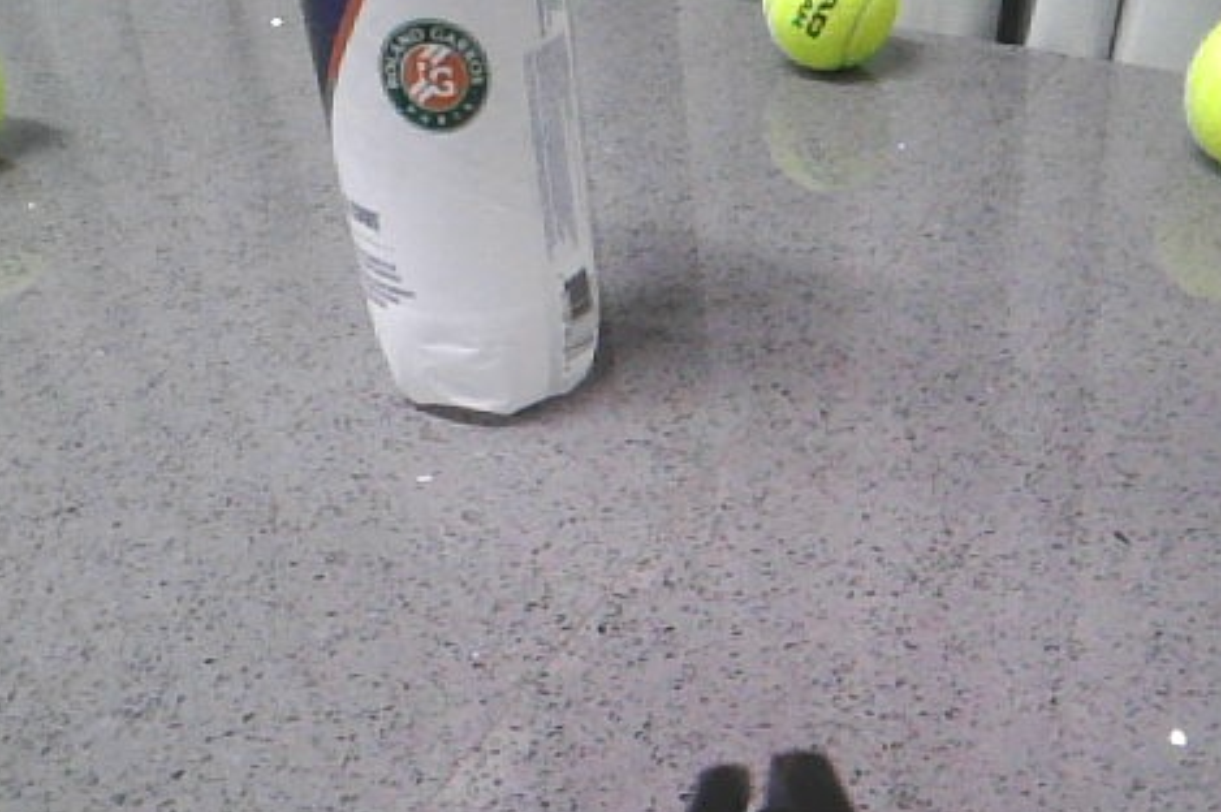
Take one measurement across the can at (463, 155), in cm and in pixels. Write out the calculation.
Physical size ≈ 7.0 cm
Edges: (336, 170), (582, 143)
Apparent size = √((582 − 336)² + (170 − 143)²) = 247 px
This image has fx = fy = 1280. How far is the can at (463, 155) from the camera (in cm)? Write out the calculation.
Depth = focal length × physical size / apparent size = 1280 × 7.0 / 247 = 36.3 cm
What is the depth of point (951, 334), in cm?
45.4
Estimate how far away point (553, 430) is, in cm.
41.1
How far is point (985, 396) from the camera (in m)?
0.425
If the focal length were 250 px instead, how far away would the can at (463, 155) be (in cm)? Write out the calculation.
Depth = focal length × physical size / apparent size = 250 × 7.0 / 247 = 7.1 cm
